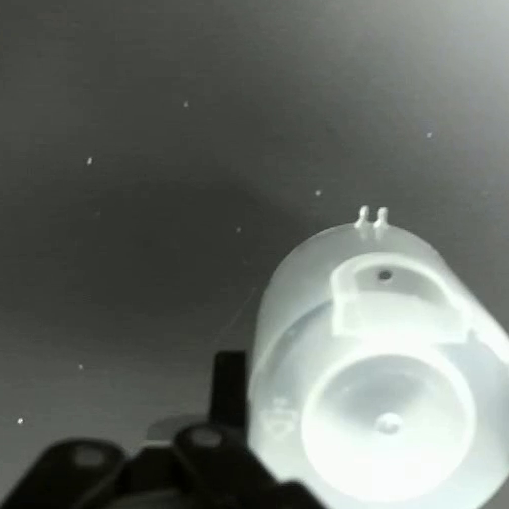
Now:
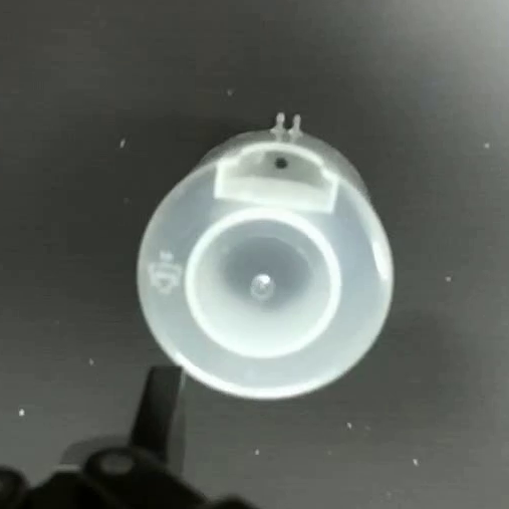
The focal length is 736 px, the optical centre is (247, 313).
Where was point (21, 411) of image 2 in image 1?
[21, 420]
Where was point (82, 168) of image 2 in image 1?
[55, 186]
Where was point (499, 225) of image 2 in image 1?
[449, 207]
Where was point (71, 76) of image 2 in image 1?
[37, 101]
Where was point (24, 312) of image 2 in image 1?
[13, 325]
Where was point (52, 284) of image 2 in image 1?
[37, 297]
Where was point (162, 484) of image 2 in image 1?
on the gripper
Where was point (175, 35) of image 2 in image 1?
[131, 55]
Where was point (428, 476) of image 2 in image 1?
hidden
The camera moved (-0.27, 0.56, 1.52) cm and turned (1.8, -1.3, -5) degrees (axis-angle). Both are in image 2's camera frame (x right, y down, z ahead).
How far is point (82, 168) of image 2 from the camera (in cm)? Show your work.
Same point in image 1: (55, 186)
Lens distortion: small
With the camera's turn undone = (55, 186) rotated by (-1.8, 1.3, 5) degrees = (84, 195)
Parallax in y = 195 - 168 = 27 px
Pixels from centre = 195 - 313 = -118 px
Depth = (focal length * move down - pixels from centre * move ahead) / parallax = (736 * 0.56 - (-118) * 1.52) / 27 = (412.16 - (-179.36)) / 27 = 591.52 / 27 = 21.9 cm
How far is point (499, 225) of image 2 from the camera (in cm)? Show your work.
Same point in image 1: (449, 207)
Lens distortion: small
With the camera's turn undone = (449, 207) rotated by (-1.8, 1.3, 5) degrees = (474, 249)
Parallax in x = 474 - 499 = -25 px
Pixels from centre = 474 - 247 = 227 px
Depth = (focal length * move right - pixels from centre * move ahead) / parallax = (736 * (-0.27) - 227 * 1.52) / (-25) = (-198.72 - 345.04) / (-25) = -543.76 / (-25) = 21.8 cm
